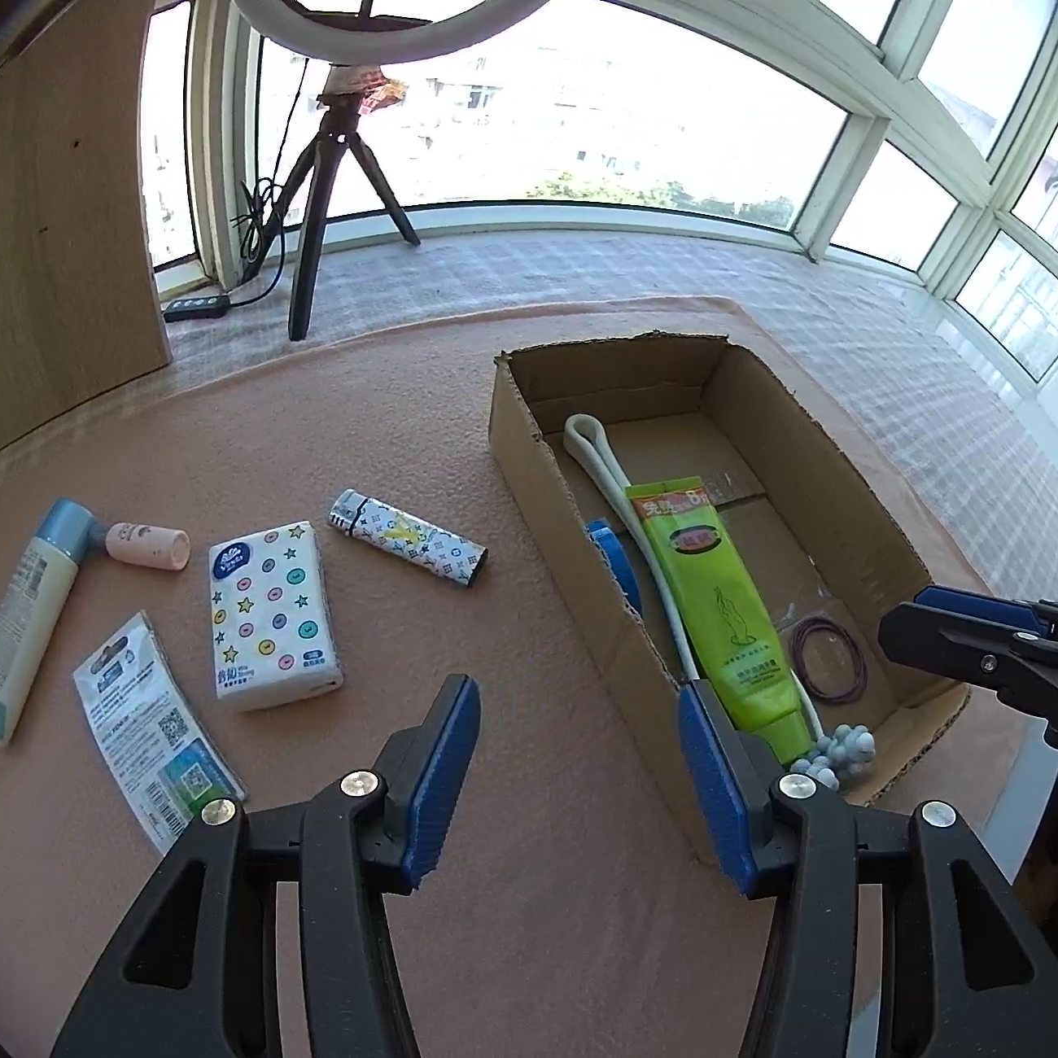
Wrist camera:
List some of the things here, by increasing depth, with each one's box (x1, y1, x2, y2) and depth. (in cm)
- small white cube: [208, 522, 343, 710], 17.0 cm
- blue round object: [588, 519, 642, 614], 20.6 cm
- green tube: [626, 477, 814, 764], 22.3 cm
- patterned lighter: [328, 489, 487, 586], 23.2 cm
- cardboard box: [490, 333, 986, 860], 28.3 cm
- white cable: [563, 414, 699, 681], 28.9 cm

